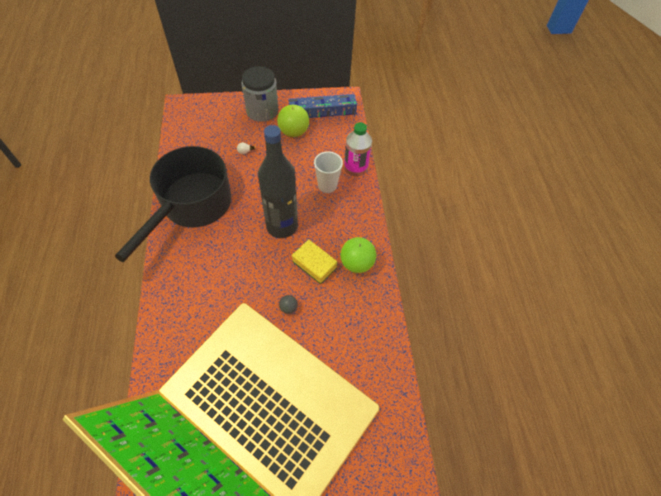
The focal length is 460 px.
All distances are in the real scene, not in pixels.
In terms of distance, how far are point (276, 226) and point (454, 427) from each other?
0.962 meters

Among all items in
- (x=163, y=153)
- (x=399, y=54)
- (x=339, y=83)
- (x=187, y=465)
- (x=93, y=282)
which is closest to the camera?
(x=187, y=465)

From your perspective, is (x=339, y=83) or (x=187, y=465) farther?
(x=339, y=83)

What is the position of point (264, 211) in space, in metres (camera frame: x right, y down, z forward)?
(-0.143, -0.080, 1.003)

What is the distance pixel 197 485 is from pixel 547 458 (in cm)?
122.6

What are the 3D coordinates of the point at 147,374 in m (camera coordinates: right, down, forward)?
(-0.356, 0.245, 0.896)

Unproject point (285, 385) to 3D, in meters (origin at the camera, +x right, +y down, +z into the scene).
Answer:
(-0.086, 0.263, 0.880)

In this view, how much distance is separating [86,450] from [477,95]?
226.8 cm

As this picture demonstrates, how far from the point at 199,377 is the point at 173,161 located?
20.28 inches

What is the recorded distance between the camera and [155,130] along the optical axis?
2163 millimetres

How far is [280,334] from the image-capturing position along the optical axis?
3.062 ft

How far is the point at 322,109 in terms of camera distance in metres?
1.253

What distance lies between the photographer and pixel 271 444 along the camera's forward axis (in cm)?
82.5

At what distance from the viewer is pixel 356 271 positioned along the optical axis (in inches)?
39.04

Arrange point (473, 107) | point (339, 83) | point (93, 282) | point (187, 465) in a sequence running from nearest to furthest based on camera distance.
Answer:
point (187, 465)
point (339, 83)
point (93, 282)
point (473, 107)

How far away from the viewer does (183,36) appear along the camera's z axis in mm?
1402

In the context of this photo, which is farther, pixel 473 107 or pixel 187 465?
pixel 473 107

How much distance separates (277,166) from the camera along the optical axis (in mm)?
883

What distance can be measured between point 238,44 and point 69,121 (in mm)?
1195

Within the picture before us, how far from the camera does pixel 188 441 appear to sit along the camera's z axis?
2.550 feet

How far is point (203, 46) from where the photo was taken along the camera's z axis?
4.715 ft

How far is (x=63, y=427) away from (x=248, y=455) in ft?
3.255
